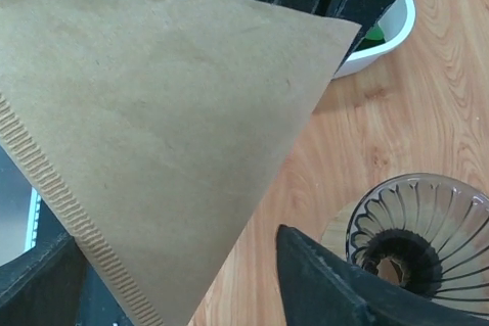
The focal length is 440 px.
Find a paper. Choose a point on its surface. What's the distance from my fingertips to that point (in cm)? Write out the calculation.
Where the fingertips would meet: pixel (165, 237), depth ≈ 14.9 cm
Paper: pixel (140, 85), depth ≈ 11.6 cm
Forward = object depth − fingertip depth = 11.6 − 14.9 = -3.3 cm
Right of the fingertips ≈ -0.5 cm
Down from the fingertips ≈ -4.4 cm
Straight-line distance = √(forward² + right² + down²) = √((-3.3)² + (-0.5)² + (-4.4)²) = 5.5 cm
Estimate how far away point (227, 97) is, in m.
0.120
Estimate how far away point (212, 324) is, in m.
0.455
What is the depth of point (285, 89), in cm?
12.2
